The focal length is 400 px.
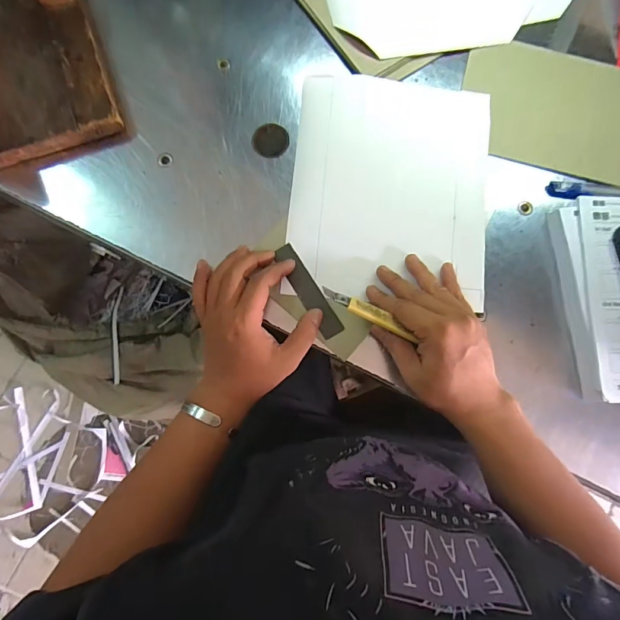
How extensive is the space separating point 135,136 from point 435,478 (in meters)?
0.457

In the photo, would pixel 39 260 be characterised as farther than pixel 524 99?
Yes

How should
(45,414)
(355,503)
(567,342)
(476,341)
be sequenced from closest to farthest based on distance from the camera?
(355,503) < (476,341) < (567,342) < (45,414)

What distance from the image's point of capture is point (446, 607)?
184 mm

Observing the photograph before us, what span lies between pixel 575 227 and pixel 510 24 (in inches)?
9.99

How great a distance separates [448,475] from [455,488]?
0.083ft

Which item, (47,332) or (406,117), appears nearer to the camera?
(406,117)

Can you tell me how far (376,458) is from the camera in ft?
1.064

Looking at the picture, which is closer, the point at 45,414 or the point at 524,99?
the point at 524,99

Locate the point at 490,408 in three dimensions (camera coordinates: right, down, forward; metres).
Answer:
(0.161, 0.088, 0.353)

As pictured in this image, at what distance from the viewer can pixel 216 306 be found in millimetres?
395

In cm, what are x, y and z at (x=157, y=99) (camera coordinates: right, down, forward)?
(-17.2, -23.7, 44.7)

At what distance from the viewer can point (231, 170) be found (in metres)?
0.441

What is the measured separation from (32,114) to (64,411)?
974 millimetres

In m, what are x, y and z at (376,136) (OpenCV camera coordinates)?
(0.076, -0.198, 0.450)

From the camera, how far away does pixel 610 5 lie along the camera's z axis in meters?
0.476

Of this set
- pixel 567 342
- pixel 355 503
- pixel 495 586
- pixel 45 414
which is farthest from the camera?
pixel 45 414

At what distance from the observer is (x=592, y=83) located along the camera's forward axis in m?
0.446

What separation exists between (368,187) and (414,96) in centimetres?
12.2

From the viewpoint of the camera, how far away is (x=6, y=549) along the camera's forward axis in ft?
3.554

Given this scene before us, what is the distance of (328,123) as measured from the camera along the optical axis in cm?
44.2

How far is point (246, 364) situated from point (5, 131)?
34.1 cm

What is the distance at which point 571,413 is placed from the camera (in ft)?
1.357
